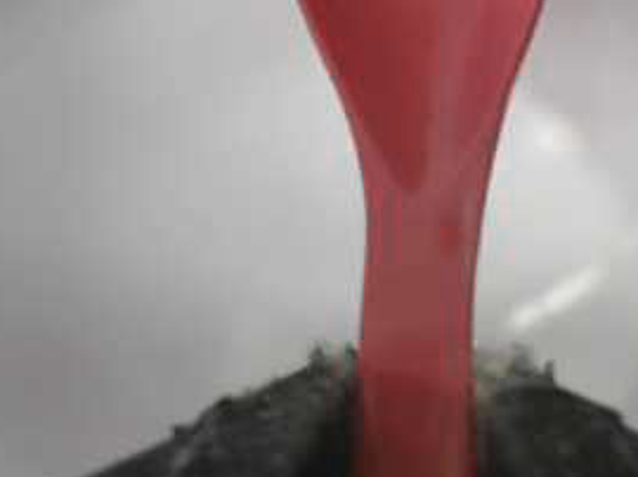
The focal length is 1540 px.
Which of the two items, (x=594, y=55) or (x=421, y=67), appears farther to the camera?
(x=594, y=55)

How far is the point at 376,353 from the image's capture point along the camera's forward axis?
0.511 feet

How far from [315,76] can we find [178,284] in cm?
4.0

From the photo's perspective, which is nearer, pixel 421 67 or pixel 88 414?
pixel 421 67

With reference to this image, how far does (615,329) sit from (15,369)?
88 millimetres

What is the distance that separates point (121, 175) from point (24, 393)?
1.57 inches

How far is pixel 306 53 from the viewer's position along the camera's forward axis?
247mm

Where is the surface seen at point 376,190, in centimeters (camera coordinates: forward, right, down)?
(16.5, 0.6, -0.5)

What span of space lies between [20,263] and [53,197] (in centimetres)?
1.2

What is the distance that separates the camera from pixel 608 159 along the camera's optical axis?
0.235 meters

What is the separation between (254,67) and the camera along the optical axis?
0.247 m

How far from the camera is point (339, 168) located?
248 millimetres

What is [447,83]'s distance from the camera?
0.167 metres

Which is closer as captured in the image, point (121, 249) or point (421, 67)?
point (421, 67)

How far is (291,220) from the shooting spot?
248 mm

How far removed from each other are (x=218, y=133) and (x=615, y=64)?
0.063 m

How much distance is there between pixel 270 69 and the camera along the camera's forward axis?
248mm

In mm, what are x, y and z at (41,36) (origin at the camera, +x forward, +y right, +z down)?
(233, -41, -30)

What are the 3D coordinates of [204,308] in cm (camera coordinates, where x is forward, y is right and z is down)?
(24.3, -1.8, 1.1)

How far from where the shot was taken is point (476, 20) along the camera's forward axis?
17.0cm

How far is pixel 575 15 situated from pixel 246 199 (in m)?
0.059
